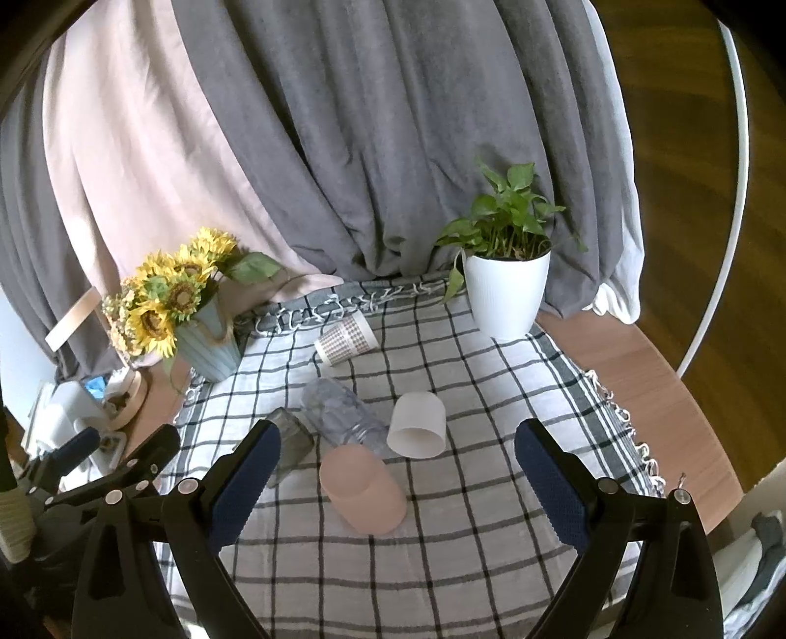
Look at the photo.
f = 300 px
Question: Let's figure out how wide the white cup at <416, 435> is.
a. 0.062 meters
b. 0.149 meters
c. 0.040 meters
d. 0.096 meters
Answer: a

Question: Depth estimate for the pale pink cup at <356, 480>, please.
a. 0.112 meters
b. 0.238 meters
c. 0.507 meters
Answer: b

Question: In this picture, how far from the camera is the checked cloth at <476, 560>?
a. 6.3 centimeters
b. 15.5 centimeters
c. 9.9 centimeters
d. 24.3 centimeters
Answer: d

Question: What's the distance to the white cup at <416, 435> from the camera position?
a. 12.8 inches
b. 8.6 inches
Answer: a

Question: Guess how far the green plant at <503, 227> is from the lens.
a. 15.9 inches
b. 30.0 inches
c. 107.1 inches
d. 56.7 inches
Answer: a

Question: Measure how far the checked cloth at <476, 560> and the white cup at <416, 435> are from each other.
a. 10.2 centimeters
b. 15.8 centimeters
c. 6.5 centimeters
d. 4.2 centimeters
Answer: b

